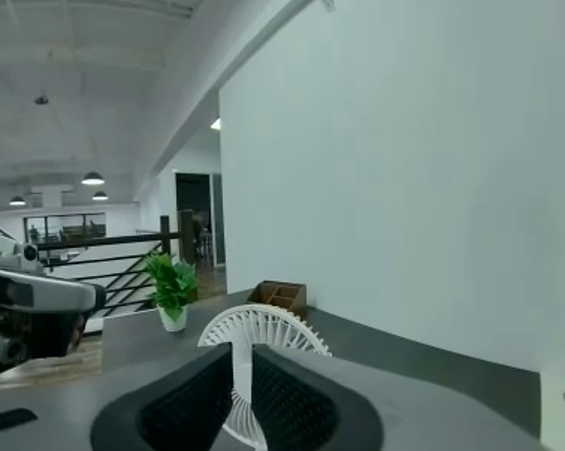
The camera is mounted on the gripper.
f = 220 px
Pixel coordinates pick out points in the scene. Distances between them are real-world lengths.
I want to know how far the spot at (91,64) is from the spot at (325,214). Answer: 12.4 ft
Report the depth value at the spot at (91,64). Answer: 6.9 ft
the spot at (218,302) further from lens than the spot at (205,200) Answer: Nope
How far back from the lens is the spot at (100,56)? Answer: 6.7 ft
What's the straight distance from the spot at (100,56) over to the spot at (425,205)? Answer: 12.7 ft
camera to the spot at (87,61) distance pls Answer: 6.6 ft
